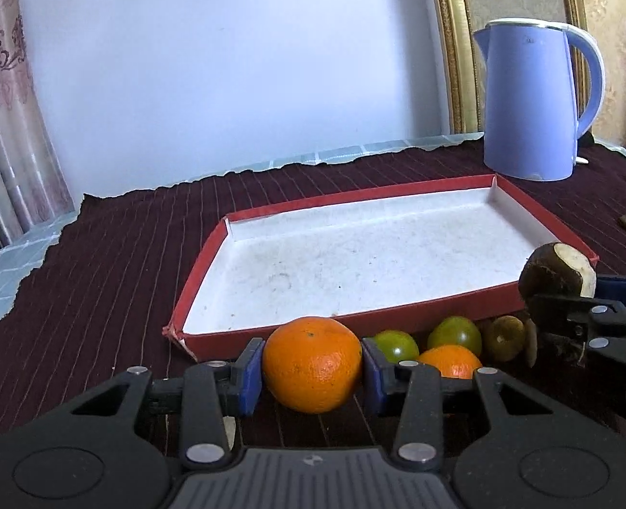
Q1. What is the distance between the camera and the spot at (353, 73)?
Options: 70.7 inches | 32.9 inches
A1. 32.9 inches

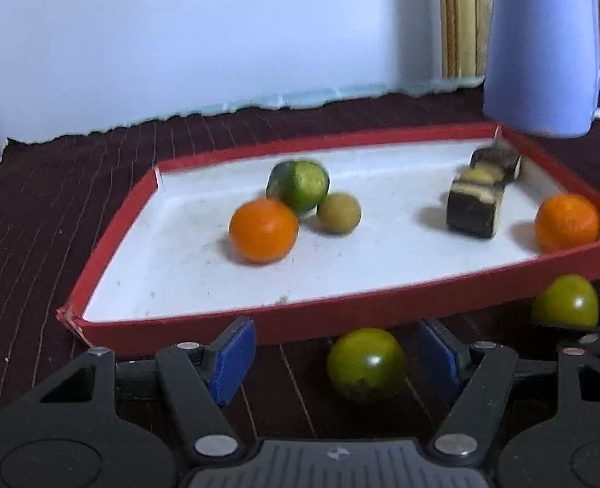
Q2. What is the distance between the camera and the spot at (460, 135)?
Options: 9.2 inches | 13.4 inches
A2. 13.4 inches

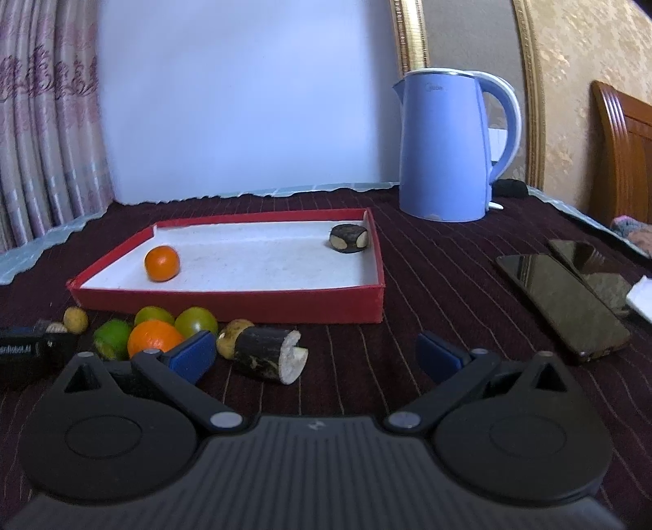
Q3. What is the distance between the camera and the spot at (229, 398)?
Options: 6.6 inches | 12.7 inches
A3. 6.6 inches

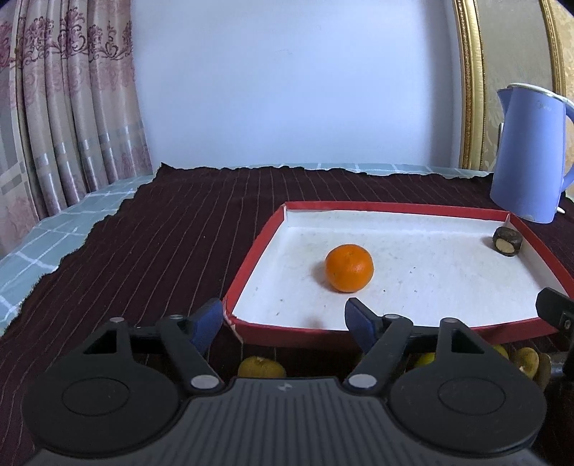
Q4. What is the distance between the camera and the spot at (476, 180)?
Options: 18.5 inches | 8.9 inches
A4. 18.5 inches

